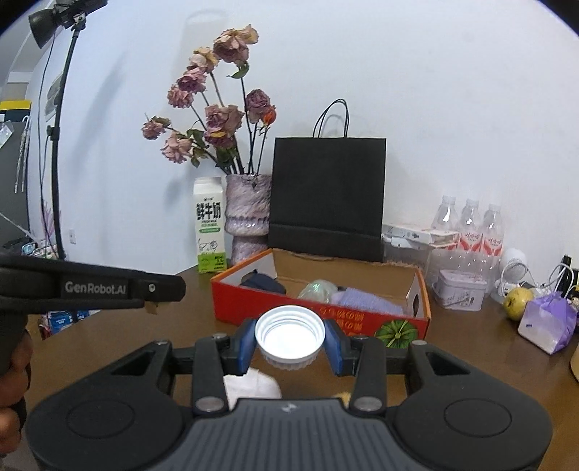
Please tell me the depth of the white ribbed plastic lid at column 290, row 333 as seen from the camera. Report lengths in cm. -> 13.4 cm.
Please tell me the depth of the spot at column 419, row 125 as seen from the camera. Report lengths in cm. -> 53.1 cm.
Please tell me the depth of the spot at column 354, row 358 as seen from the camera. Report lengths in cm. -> 9.6 cm.
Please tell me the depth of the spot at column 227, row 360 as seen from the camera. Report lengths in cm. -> 9.2 cm.
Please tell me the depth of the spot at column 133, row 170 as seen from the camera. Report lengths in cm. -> 88.6 cm.
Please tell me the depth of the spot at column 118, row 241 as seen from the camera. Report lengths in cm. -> 101.7 cm.
